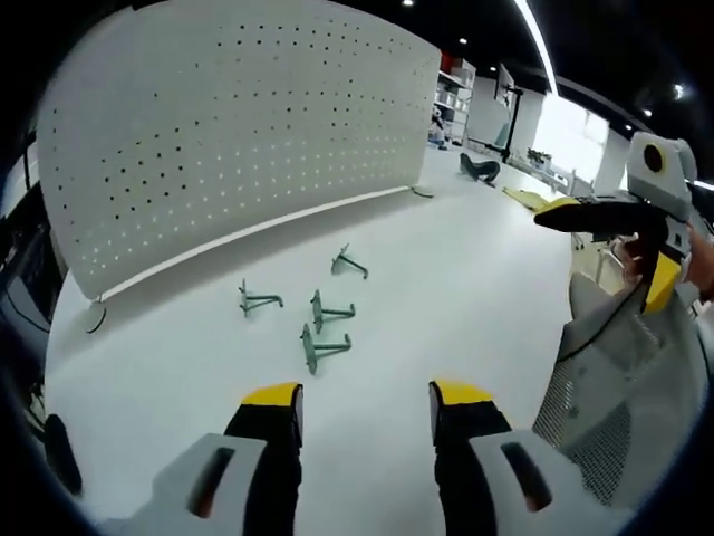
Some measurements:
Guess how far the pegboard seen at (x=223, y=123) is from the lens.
208 mm
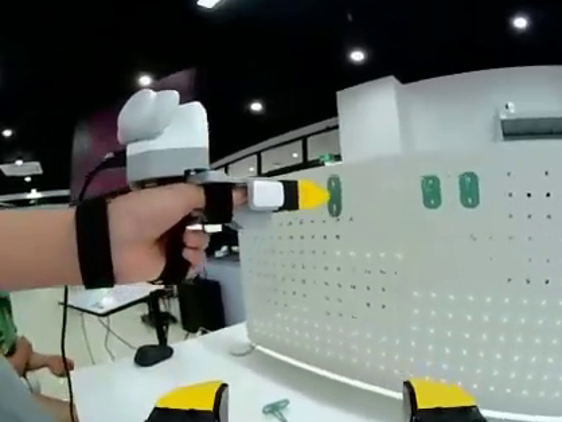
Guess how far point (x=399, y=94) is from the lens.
2636 mm
